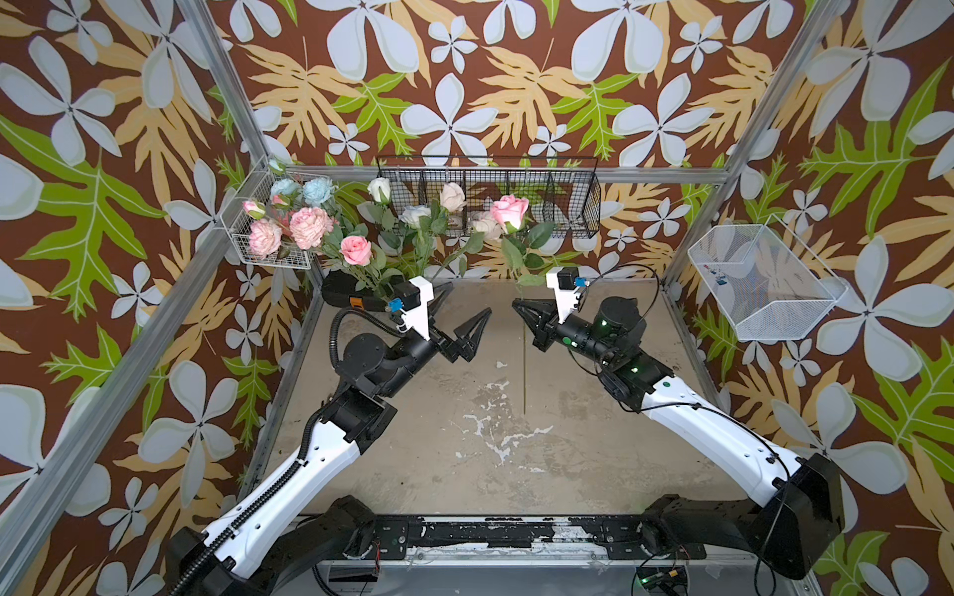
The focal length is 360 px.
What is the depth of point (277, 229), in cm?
62.6
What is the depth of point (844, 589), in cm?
66.1
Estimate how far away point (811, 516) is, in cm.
40.1
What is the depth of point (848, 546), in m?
0.648
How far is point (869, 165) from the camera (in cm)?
61.8
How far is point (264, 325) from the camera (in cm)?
95.2
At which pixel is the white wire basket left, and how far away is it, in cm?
(276, 219), 63.4 cm
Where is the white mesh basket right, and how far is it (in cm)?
(767, 287), 83.4 cm
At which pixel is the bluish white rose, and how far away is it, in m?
(411, 214), 0.816 m
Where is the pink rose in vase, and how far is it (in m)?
(357, 251), 0.647 m
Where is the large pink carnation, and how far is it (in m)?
(309, 226), 0.624 m
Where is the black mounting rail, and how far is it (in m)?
(382, 537), 0.755 m
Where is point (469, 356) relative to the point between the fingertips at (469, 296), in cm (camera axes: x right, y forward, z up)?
0.0, -4.2, -9.4
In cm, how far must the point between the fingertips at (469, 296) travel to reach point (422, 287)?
11.4
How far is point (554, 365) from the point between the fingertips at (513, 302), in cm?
14.0
